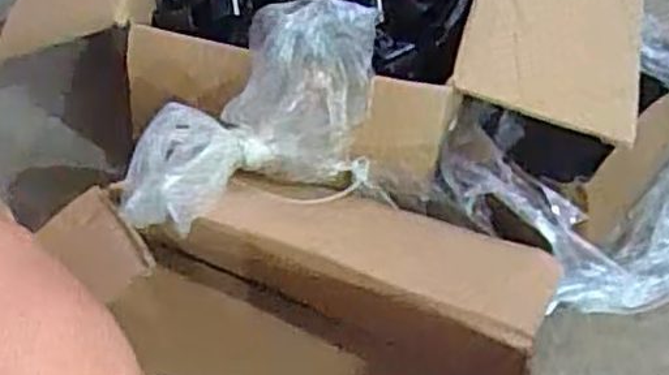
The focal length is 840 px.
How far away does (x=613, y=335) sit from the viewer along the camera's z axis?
2.186 ft

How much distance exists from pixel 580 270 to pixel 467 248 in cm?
9.0

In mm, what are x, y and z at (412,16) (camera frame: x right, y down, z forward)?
(68, -150, 737)

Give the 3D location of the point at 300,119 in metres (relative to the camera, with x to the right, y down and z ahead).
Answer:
(-0.026, -0.052, 0.642)

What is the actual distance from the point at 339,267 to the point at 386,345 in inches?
2.57

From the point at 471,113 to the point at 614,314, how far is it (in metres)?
0.187

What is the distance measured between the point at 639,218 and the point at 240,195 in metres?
0.332

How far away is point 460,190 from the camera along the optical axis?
25.34 inches

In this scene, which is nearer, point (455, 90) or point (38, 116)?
point (455, 90)

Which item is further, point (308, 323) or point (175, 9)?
point (175, 9)

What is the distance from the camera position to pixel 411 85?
25.61 inches

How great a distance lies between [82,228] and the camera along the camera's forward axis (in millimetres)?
573

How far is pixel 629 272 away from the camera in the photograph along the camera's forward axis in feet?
2.180

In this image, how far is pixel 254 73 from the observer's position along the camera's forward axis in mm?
626

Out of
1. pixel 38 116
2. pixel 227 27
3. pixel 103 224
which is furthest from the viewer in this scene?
pixel 38 116

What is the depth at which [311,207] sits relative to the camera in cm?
62.7

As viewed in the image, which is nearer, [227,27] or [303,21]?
[303,21]

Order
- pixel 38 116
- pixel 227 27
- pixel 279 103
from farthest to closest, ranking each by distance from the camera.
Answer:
pixel 38 116 → pixel 227 27 → pixel 279 103

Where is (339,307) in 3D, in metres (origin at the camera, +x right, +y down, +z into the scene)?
(0.003, 0.080, 0.572)

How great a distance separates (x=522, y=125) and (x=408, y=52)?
0.105 meters

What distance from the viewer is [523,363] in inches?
20.18

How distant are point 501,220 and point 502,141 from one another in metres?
0.063

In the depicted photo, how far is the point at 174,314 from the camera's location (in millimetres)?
700
